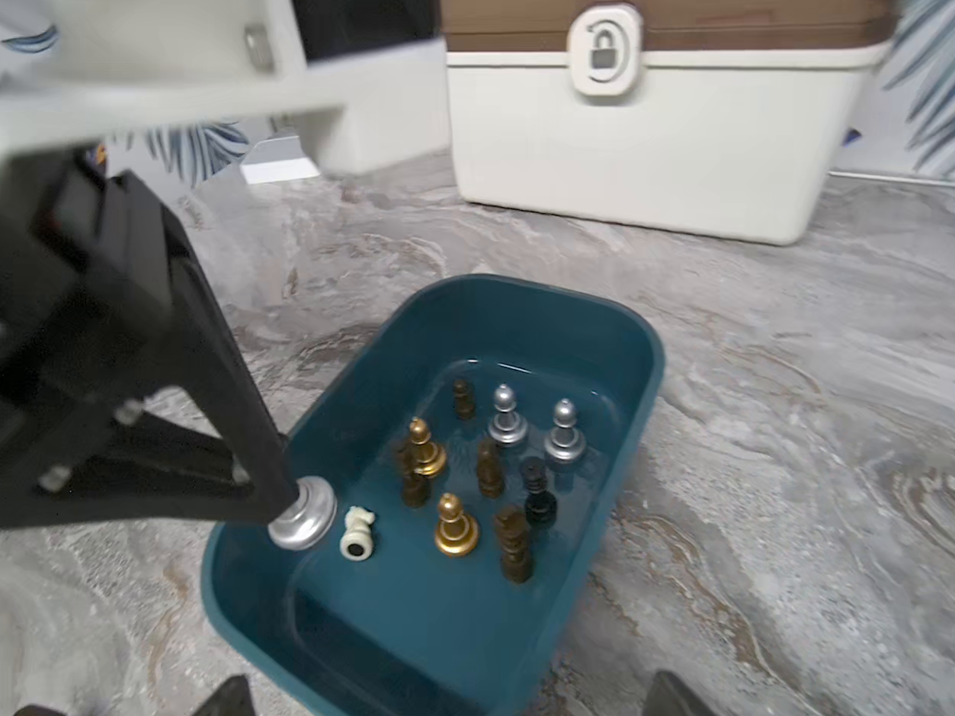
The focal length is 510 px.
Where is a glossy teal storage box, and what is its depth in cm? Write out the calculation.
Location: (408, 643)
Opposite edges: (303, 703), (616, 304)
Apparent span = sqrt((616 - 303)^2 + (703 - 304)^2) = 507 px
Physical span: about 24.5 cm
Distance = focal length * physical span / apparent span = 510 * 24.5 / 507 = 24.6 cm
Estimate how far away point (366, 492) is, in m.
0.319
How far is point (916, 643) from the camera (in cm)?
22.5
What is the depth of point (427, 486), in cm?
30.5
